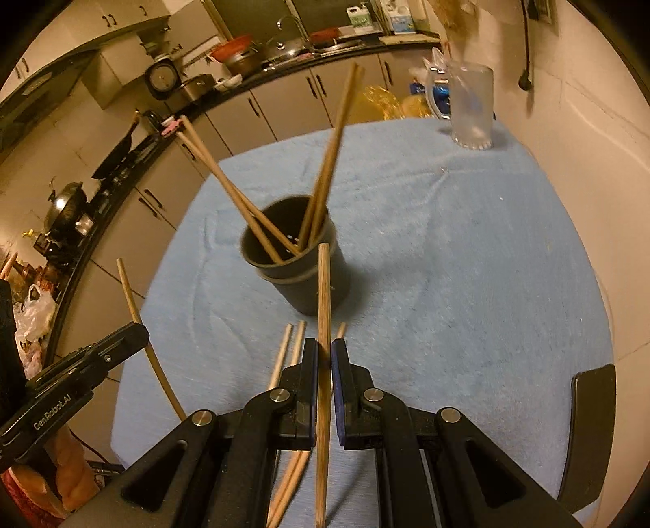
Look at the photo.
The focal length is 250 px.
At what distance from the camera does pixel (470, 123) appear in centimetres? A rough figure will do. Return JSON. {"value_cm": 30}
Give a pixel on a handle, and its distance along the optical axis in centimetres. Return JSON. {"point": [431, 95], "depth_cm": 31}
